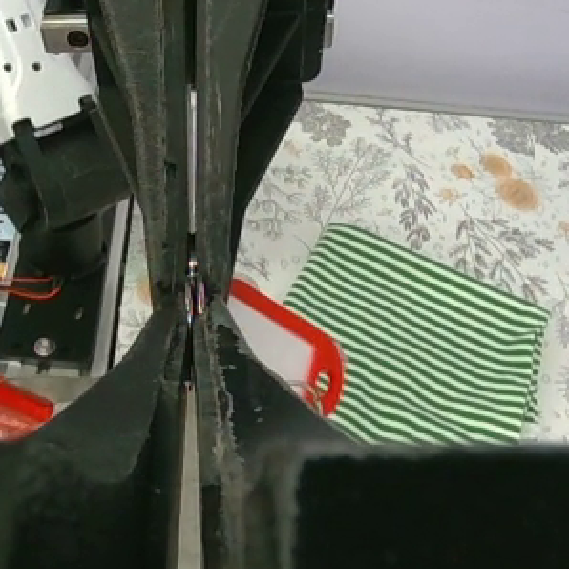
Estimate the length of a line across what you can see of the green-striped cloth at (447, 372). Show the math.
True size ≈ 19.4 cm
Edge pixels: (287, 302), (535, 410)
Size in the image = sqrt((535 - 287)^2 + (410 - 302)^2) = 270 px
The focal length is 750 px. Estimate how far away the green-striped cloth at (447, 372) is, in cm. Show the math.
Depth = focal length * true size / size in the image = 750 * 19.4 / 270 = 53.9 cm
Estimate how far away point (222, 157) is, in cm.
14.5
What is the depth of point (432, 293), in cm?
59.2
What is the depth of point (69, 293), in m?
0.57
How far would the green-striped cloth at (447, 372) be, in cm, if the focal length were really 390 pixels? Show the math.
Depth = focal length * true size / size in the image = 390 * 19.4 / 270 = 28.0 cm
